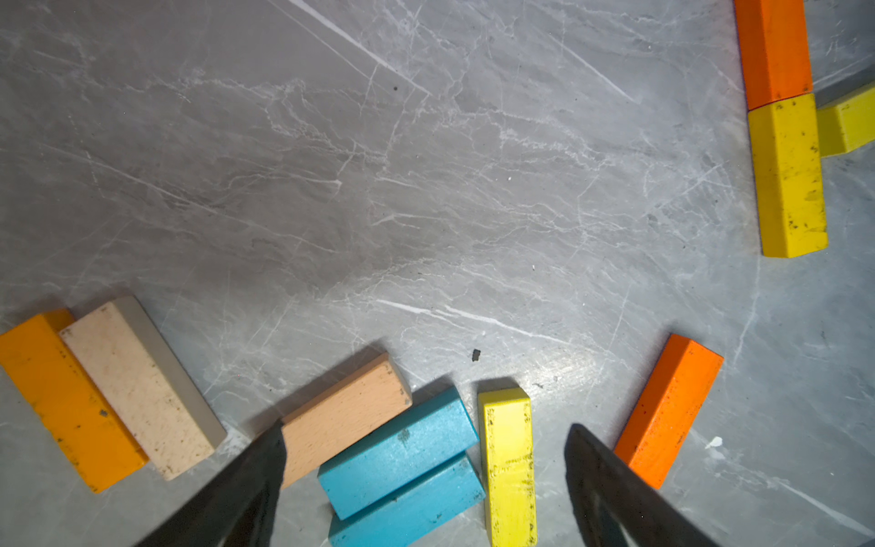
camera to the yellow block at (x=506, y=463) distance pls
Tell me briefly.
Maybe 18.3 cm.

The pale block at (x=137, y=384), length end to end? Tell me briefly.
Looks like 8.9 cm.

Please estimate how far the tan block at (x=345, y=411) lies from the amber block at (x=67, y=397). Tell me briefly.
My estimate is 13.6 cm.

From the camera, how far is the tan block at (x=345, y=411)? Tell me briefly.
Maybe 16.8 cm.

